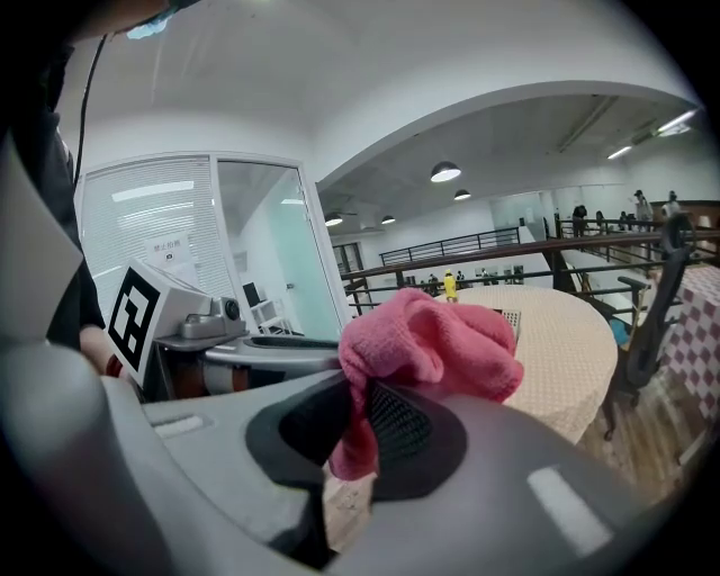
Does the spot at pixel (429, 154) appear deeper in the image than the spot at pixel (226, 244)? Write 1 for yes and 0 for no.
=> 1
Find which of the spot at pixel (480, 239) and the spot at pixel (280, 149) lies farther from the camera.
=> the spot at pixel (480, 239)
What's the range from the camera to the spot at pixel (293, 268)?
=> approx. 2.41 meters
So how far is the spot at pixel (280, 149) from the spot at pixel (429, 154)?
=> approx. 4.30 meters
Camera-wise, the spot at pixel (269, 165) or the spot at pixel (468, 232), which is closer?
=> the spot at pixel (269, 165)
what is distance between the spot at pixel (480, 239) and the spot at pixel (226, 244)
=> approx. 7.75 meters
